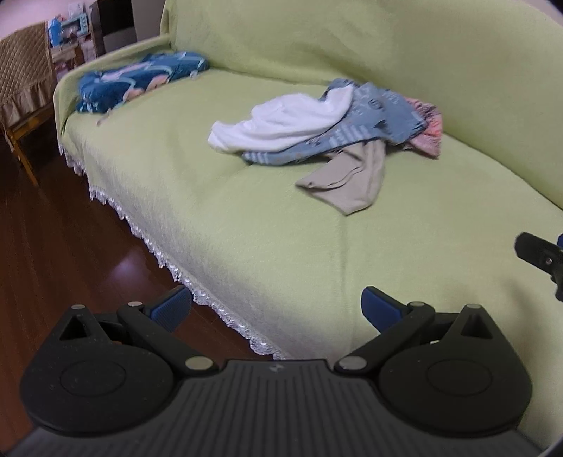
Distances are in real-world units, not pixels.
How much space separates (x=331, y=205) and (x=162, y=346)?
332 mm

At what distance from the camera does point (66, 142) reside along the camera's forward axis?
766mm

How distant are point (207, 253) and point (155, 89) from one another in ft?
2.440

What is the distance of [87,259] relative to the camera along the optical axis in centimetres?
105.4

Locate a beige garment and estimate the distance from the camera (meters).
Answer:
[348, 179], 0.383 meters

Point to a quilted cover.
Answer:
(21, 70)

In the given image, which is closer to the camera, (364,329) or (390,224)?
(364,329)

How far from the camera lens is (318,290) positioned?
292mm

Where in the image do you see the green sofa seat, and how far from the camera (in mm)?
(211, 218), 371 mm

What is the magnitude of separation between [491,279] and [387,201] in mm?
199

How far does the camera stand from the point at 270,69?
0.737m

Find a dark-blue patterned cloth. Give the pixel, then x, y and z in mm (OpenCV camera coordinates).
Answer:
(141, 79), at (-474, -507, 715)

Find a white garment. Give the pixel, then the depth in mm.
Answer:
[282, 123], 430 mm

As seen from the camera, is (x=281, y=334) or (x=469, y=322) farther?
(x=281, y=334)

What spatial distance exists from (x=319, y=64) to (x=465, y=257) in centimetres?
64.1

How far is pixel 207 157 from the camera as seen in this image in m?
0.477

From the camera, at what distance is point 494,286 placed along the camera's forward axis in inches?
9.96

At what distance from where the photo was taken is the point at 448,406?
3.8cm

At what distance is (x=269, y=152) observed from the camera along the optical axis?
17.07 inches

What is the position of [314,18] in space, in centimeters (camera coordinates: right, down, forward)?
(10.3, -57.7, 55.6)

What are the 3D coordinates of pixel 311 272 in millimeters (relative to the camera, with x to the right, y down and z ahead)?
(41, 58, 307)

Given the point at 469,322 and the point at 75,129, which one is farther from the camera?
the point at 75,129
